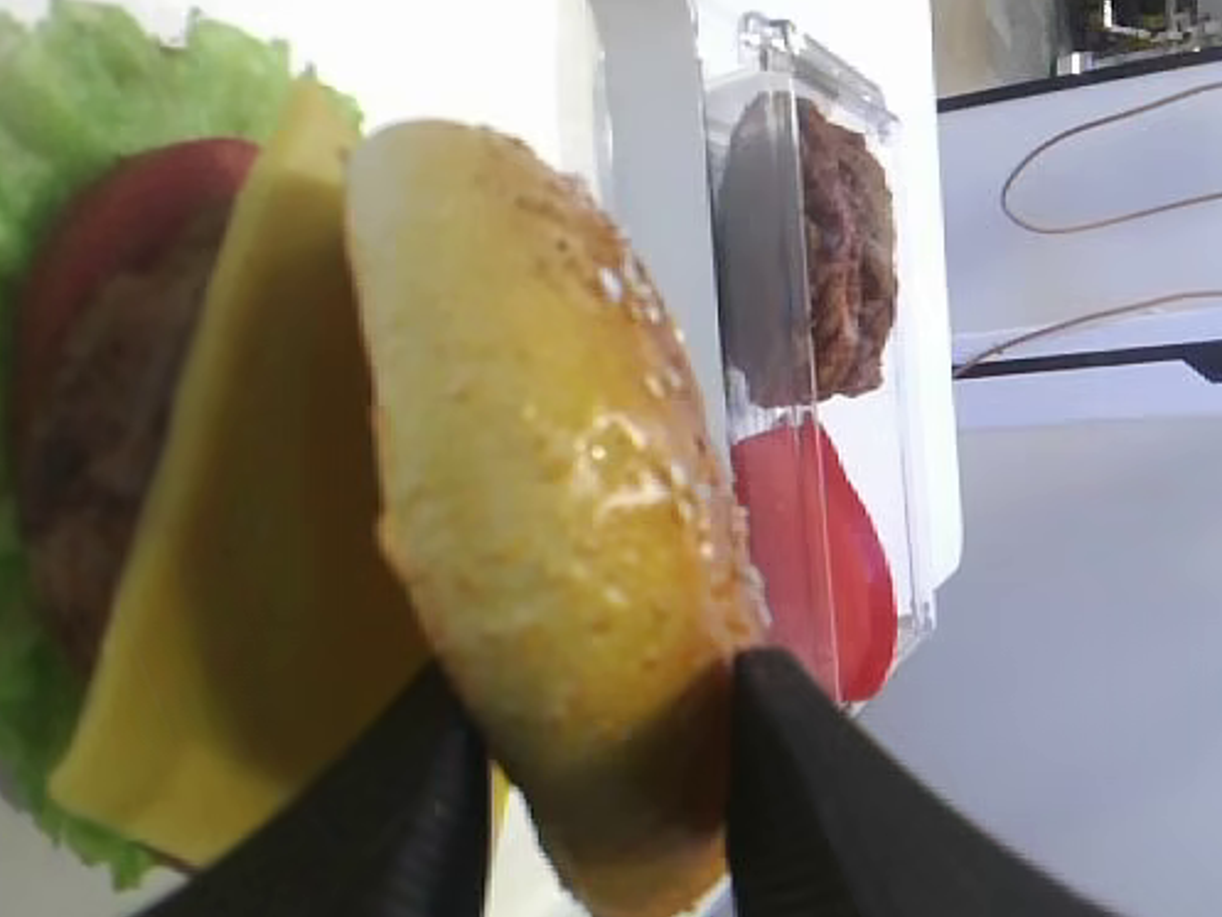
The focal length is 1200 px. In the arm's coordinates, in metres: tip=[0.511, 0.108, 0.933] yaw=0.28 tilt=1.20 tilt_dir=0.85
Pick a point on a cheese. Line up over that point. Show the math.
Cheese: pixel (234, 613)
Where the gripper would land: (606, 783)
Offset right in the picture ≈ -0.019 m
Offset up in the picture ≈ 0.017 m
Picture right, in the arm's axes = (cos(yaw), sin(yaw)) = (cos(0.28), sin(0.28)) = (0.961, 0.276)
Picture up, in the arm's axes = (-sin(yaw), cos(yaw)) = (-0.276, 0.961)
Move = offset right × picture right + offset up × picture up = -0.019 × (0.961, 0.276) + 0.017 × (-0.276, 0.961) = (-0.023, 0.011) m
Target = tip + move = (0.511, 0.108) + (-0.023, 0.011) = (0.488, 0.119) m
Distance to move = √((-0.023)² + 0.011²) = 0.025 m
Lined up already (within 0.02 m)? 0.025 ≥ 0.02, so no
